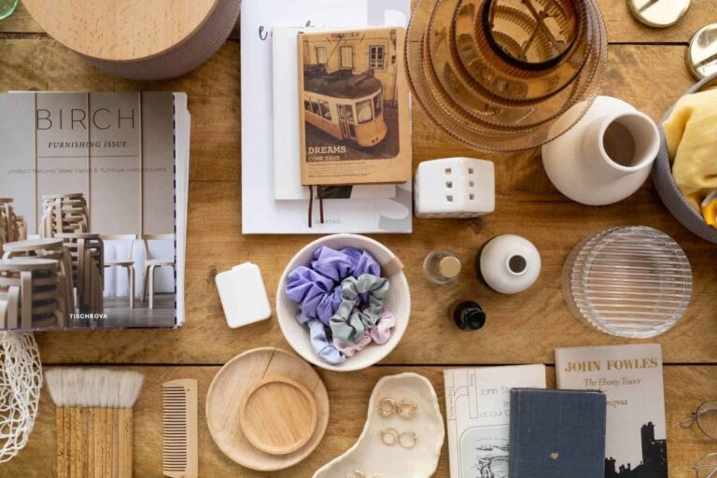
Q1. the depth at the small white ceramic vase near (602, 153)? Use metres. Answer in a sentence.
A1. The depth of the small white ceramic vase near (602, 153) is 0.795 metres.

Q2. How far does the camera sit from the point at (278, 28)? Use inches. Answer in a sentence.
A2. Seen from the camera, the point at (278, 28) lies at a depth of 34.4 inches.

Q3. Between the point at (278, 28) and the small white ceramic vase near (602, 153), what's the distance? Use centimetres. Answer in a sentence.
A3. A string stretched from the point at (278, 28) to the small white ceramic vase near (602, 153) would measure 37.2 centimetres.

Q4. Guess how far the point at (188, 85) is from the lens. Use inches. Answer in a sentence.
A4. Measured from the camera, the point at (188, 85) is 34.9 inches away.

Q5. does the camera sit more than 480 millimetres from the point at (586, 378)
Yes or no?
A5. Yes.

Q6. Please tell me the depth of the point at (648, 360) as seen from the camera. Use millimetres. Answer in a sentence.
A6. The distance from the camera to the point at (648, 360) is 889 millimetres.

